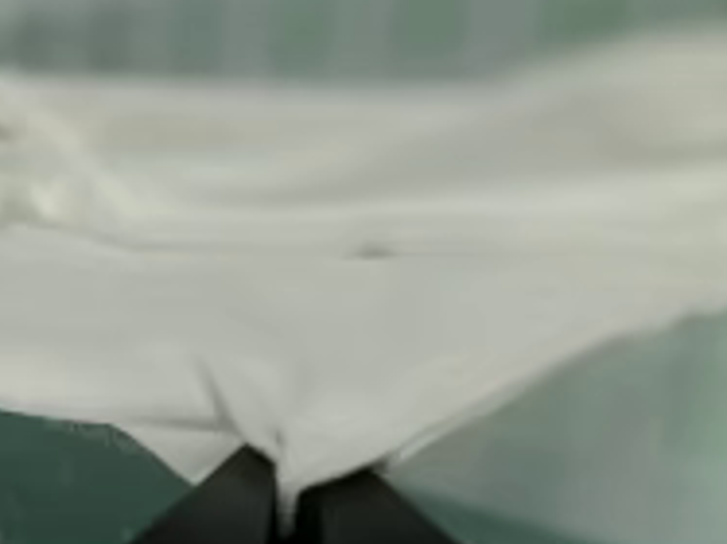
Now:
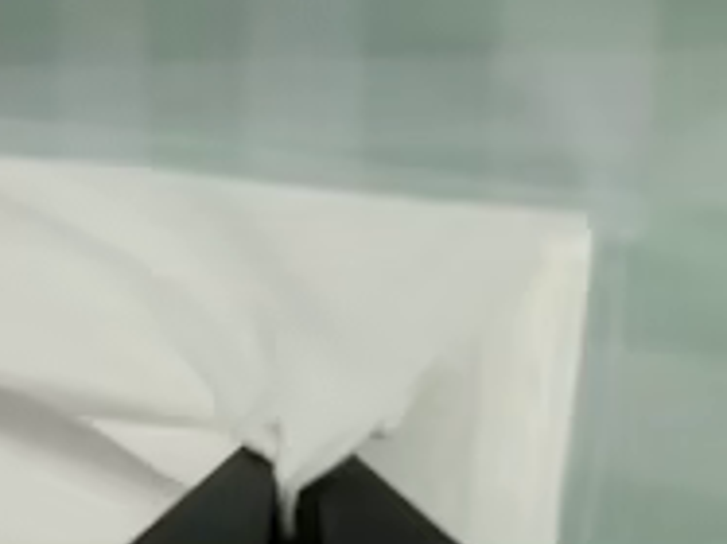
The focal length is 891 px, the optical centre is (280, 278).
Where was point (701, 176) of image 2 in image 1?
out of view
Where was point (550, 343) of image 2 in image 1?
out of view
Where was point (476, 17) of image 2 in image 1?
out of view
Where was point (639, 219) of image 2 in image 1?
out of view
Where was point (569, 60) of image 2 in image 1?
out of view
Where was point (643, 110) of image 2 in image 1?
out of view
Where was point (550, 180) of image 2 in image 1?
out of view
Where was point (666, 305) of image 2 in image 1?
out of view
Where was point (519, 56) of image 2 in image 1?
out of view
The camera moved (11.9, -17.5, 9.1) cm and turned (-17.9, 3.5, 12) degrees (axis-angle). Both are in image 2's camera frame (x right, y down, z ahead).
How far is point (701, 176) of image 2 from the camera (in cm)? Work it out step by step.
Match in image 1: out of view, so can't triangulate
Depth ≈ 21.1 cm
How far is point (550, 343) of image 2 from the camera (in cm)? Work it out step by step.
Match in image 1: out of view, so can't triangulate
Depth ≈ 24.3 cm
